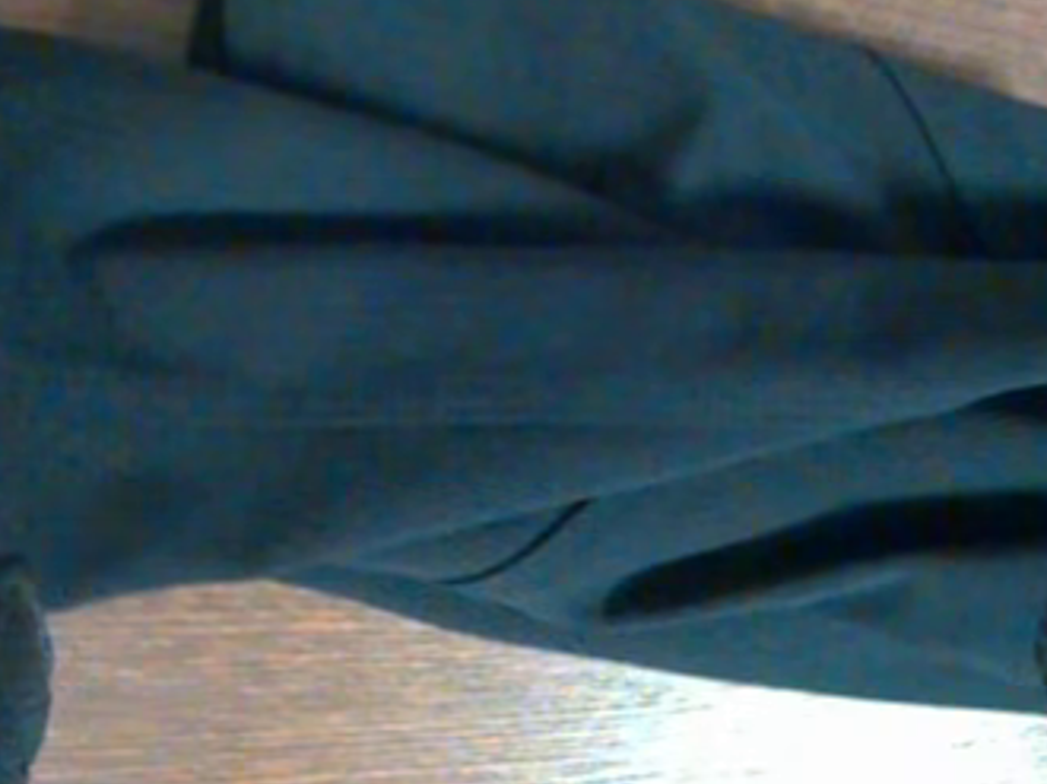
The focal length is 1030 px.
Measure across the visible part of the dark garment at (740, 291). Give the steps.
Physical size: about 12.8 cm
Edge pixels: (697, 671), (771, 24)
Apparent size = sqrt((771 - 697)^2 + (671 - 24)^2) = 651 px
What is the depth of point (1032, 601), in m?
0.211
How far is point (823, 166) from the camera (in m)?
0.204
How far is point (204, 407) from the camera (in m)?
0.166
